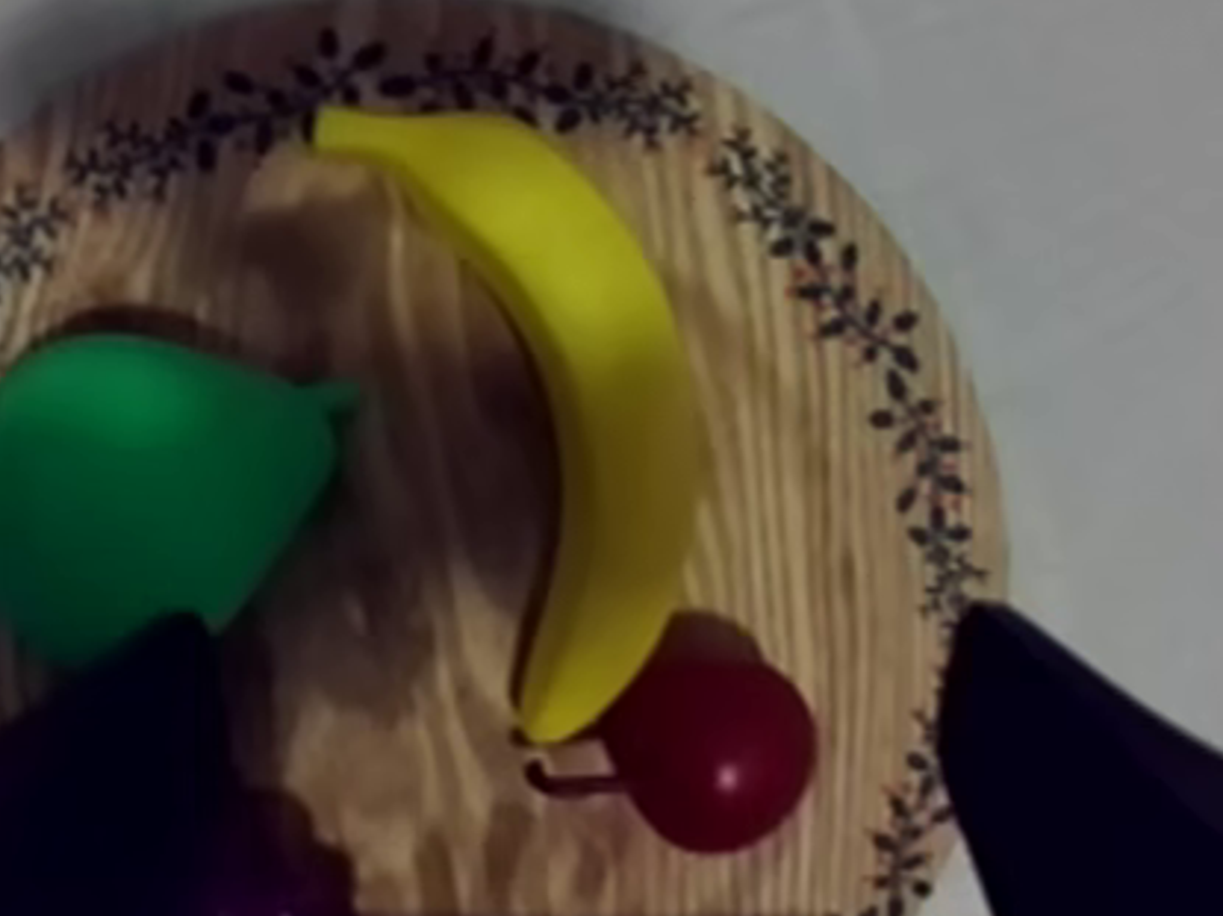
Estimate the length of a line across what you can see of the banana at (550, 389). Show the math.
Physical size ≈ 12.6 cm
Opposite edges: (453, 117), (647, 661)
Apparent size = √((647 − 453)² + (661 − 117)²) = 578 px
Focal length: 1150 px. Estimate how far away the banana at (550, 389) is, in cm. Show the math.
Depth = focal length × physical size / apparent size = 1150 × 12.6 / 578 = 25.1 cm
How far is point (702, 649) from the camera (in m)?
0.26
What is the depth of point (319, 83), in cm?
24.3
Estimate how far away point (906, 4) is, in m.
0.30
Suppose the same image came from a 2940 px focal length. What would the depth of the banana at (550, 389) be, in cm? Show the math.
Depth = focal length × physical size / apparent size = 2940 × 12.6 / 578 = 64.1 cm
